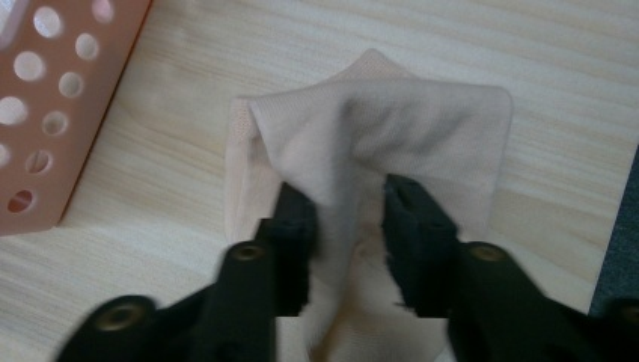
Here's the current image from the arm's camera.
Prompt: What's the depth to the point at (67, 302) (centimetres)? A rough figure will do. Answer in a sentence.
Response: Relative to the camera, the point at (67, 302) sits at a depth of 14 centimetres.

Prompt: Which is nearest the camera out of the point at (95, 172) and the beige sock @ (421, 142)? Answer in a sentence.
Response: Looking at the point at (95, 172) and the beige sock @ (421, 142), the camera sits closer to the beige sock @ (421, 142).

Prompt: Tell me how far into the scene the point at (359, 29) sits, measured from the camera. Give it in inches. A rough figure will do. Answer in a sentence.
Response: The point at (359, 29) sits 5 inches from the camera.

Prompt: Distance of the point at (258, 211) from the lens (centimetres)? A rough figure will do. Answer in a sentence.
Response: From the lens, the point at (258, 211) is about 12 centimetres away.

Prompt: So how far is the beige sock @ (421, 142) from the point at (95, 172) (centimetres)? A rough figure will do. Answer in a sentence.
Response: The 3D distance between the beige sock @ (421, 142) and the point at (95, 172) comes to 13 centimetres.

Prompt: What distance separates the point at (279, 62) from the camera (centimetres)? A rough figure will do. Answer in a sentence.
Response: The depth of the point at (279, 62) is 13 centimetres.

